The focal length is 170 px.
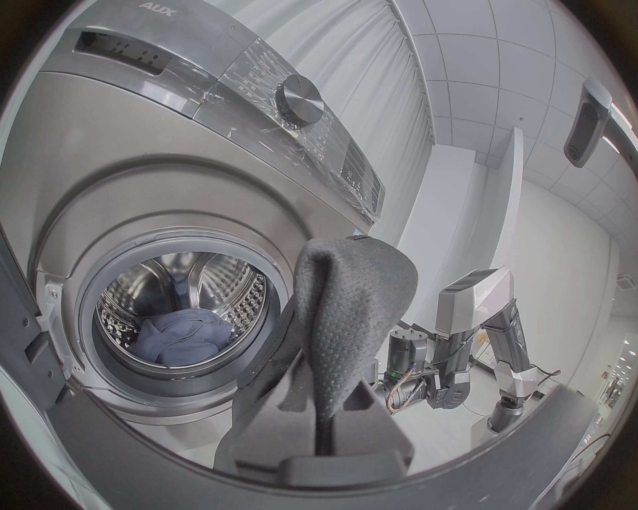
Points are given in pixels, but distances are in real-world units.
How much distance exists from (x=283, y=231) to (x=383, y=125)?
1.426 meters

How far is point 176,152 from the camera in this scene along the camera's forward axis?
10.3cm

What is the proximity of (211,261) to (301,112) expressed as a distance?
1.490 feet

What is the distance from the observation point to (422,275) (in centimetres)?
210.3

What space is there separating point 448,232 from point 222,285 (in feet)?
8.496

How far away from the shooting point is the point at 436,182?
2136 mm

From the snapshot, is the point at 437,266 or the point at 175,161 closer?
the point at 175,161

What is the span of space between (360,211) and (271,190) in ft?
0.613

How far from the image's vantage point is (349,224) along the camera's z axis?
1.030 feet

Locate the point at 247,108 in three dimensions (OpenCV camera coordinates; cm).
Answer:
(-6.5, -13.5, 12.1)

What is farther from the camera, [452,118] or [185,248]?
[452,118]

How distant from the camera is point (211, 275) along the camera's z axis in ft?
1.538

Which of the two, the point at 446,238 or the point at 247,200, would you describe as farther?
the point at 446,238

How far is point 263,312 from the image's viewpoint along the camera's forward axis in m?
0.346

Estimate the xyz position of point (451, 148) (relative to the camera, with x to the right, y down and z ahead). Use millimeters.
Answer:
(2115, -1698, 2033)

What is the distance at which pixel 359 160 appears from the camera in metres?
0.265

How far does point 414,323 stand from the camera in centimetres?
214.0
